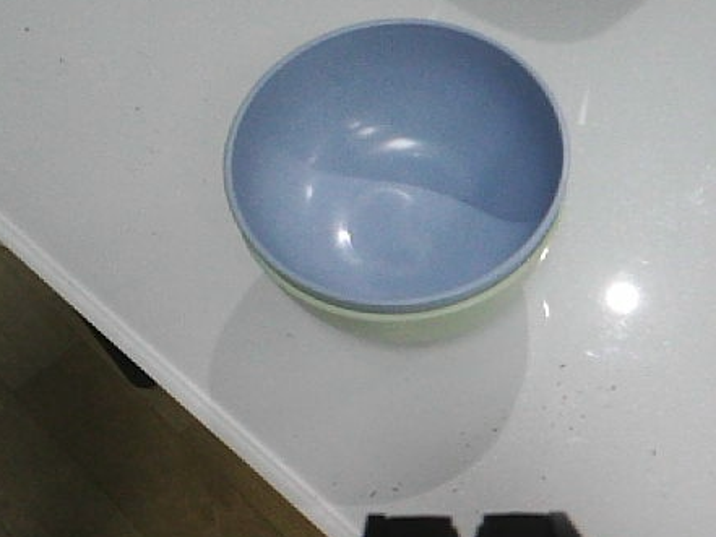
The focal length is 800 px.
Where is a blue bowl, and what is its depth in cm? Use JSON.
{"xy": [395, 166], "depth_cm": 36.9}
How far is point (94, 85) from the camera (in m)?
0.43
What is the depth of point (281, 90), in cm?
32.9
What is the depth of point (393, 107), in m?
0.36
